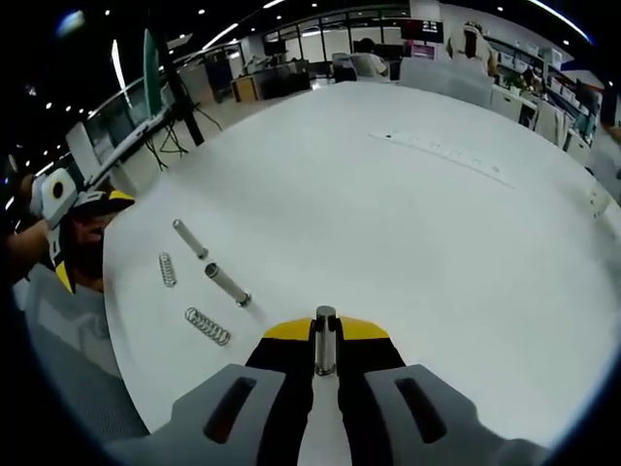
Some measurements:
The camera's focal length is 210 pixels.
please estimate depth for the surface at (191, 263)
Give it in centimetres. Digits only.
21.8
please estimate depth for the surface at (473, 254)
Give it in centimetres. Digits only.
17.1
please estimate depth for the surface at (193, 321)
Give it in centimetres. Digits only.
16.5
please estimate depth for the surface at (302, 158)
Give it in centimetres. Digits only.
33.9
